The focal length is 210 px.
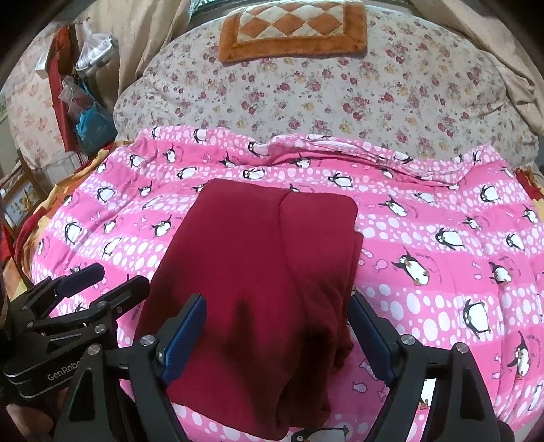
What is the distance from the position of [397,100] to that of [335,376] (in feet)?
1.805

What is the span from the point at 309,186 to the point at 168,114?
52.5 cm

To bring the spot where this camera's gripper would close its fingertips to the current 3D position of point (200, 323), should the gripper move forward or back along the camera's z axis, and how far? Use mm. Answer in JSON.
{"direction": "back", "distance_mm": 26}

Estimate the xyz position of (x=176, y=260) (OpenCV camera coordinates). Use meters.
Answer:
(-0.095, 0.019, 0.190)

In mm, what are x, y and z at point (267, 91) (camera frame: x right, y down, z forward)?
(-17, -371, 424)

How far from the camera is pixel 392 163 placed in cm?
37.6

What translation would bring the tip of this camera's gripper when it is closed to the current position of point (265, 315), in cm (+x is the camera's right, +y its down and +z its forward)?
(-0.7, 1.5, 1.1)

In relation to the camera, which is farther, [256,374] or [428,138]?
[428,138]

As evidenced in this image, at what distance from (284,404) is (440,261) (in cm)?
25.3

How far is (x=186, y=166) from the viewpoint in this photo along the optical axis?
50.8cm

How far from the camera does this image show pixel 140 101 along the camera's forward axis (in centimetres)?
53.2

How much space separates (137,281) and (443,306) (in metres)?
0.297

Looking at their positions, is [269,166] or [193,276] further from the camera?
[269,166]

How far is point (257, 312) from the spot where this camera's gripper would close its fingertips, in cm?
2.3

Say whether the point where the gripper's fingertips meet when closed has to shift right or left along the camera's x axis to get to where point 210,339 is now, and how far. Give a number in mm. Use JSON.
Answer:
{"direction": "left", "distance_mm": 46}

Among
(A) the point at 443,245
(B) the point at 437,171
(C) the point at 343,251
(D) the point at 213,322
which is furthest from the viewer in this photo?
(B) the point at 437,171

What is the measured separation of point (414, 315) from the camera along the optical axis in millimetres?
174

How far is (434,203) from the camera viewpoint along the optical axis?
0.324 meters

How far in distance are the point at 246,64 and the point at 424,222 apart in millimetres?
558

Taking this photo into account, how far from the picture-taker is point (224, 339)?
0.436ft

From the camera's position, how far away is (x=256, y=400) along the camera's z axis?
0.341 feet

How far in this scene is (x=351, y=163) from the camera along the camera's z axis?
1.330ft

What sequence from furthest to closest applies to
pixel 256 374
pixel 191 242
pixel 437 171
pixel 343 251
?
1. pixel 437 171
2. pixel 191 242
3. pixel 343 251
4. pixel 256 374

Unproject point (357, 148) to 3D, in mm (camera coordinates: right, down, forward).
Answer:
(171, -188, 375)

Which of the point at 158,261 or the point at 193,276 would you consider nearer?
the point at 193,276

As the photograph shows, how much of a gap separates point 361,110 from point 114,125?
1.012 metres

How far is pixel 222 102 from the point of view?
475mm
